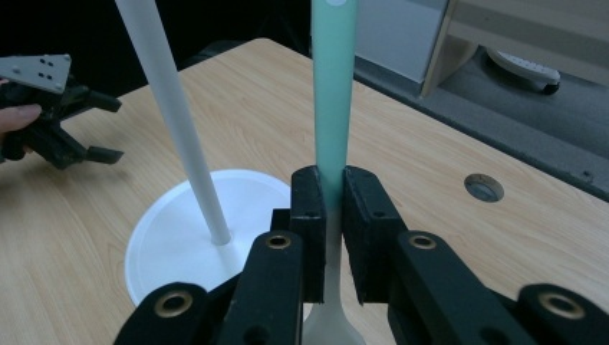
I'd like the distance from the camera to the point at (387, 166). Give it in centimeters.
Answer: The camera is 43.6 cm from the point at (387, 166).
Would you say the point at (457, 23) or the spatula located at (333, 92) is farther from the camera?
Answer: The point at (457, 23) is deeper.
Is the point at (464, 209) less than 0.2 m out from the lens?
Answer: no
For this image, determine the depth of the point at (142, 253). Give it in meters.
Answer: I'd estimate 0.337 m.
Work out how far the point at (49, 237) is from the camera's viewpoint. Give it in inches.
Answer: I'd say 14.1 in.
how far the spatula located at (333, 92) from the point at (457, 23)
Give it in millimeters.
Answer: It comes to 1501 mm.
